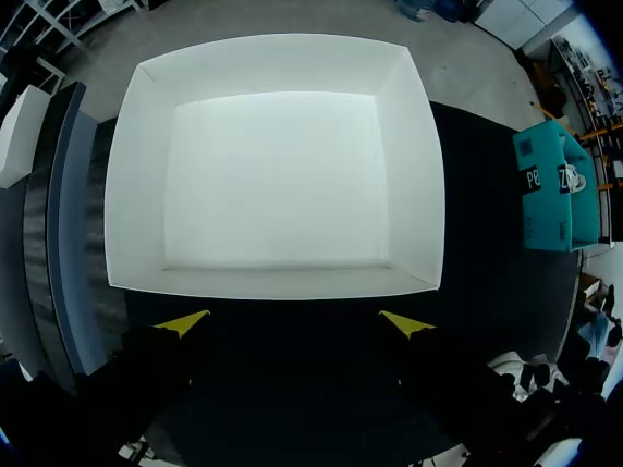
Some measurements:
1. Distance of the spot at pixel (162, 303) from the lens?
It's 33 cm away.
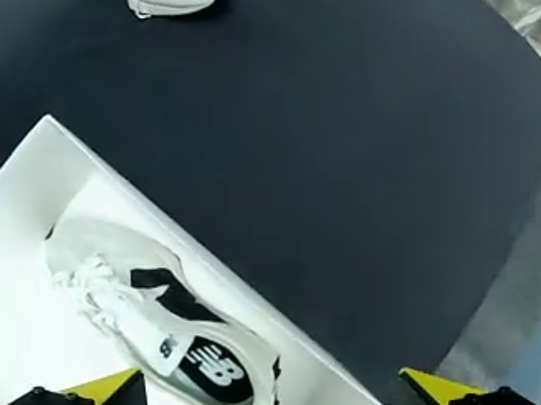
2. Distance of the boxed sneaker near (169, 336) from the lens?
It's 28 cm away.
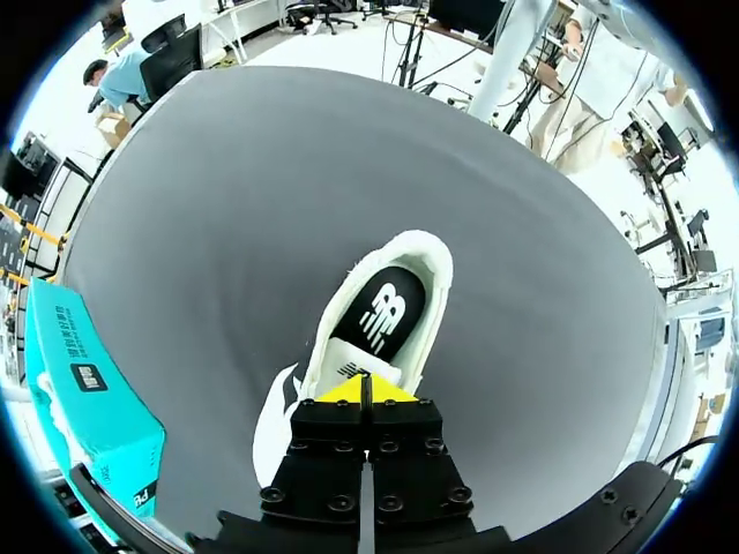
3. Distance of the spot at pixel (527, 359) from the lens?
It's 25 cm away.
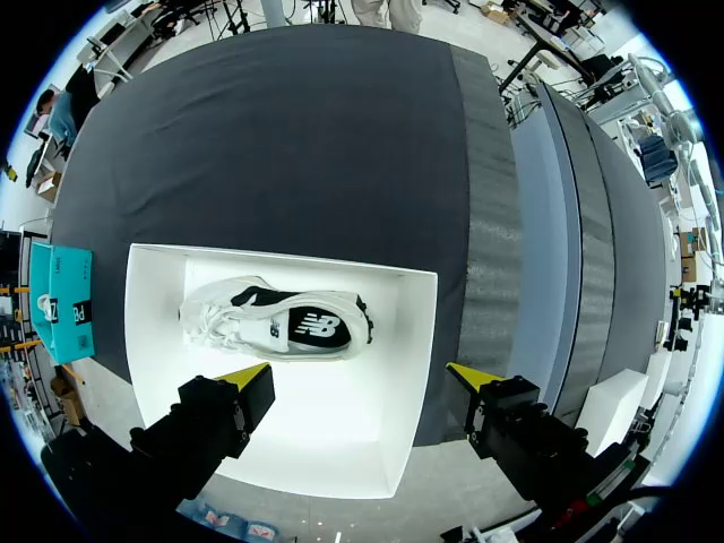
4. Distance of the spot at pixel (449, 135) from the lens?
It's 37 cm away.
